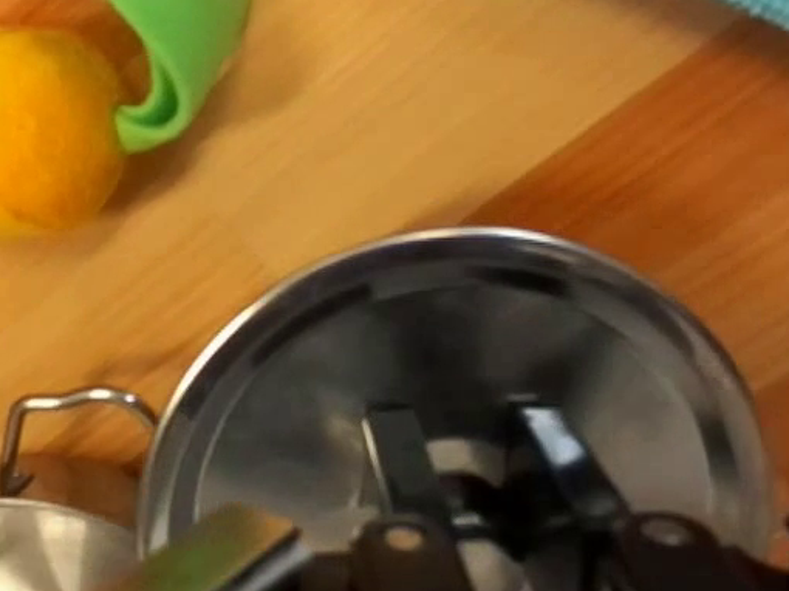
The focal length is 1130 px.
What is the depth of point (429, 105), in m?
0.201
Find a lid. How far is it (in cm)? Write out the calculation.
Location: (458, 321)
Edges: (179, 386), (745, 390)
Apparent size = √((745 − 179)² + (390 − 386)²) = 566 px
True size ≈ 8.5 cm
Depth = focal length × true size / apparent size = 1130 × 8.5 / 566 = 17.0 cm
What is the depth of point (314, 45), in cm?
20.0
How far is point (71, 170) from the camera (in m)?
0.180
